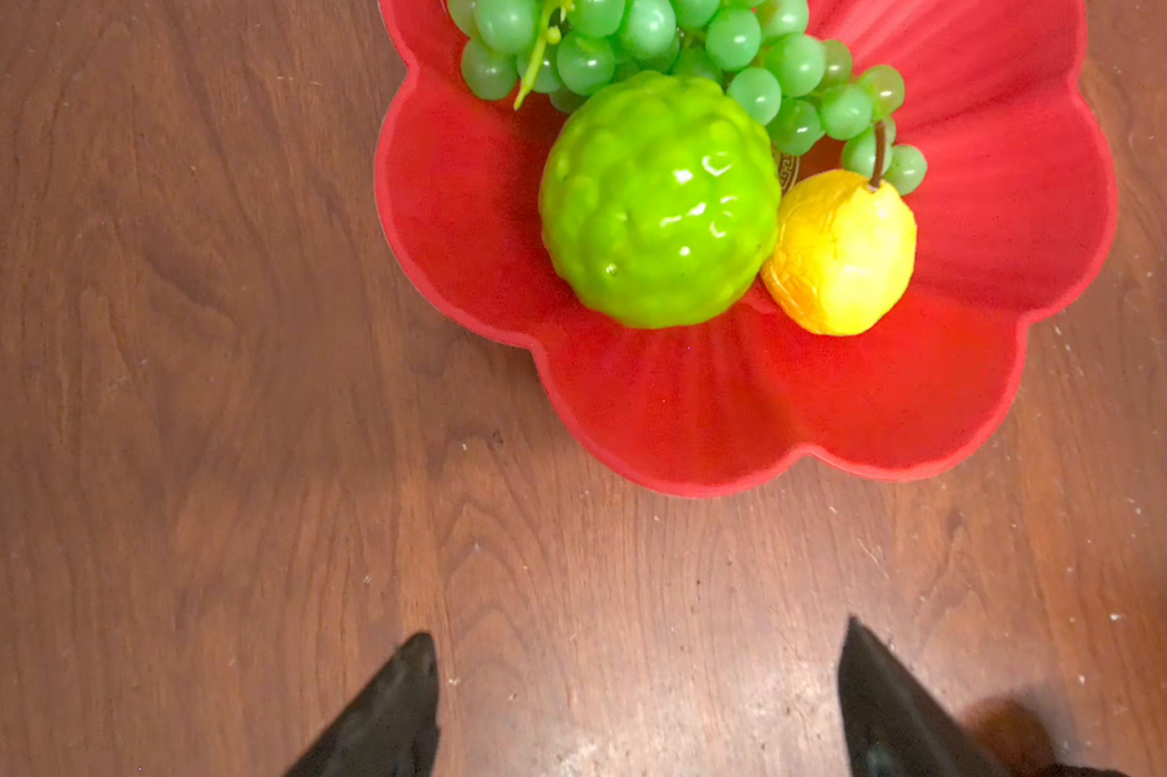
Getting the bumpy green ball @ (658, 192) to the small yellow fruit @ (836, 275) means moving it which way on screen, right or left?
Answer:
right
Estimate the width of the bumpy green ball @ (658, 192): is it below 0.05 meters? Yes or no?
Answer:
no
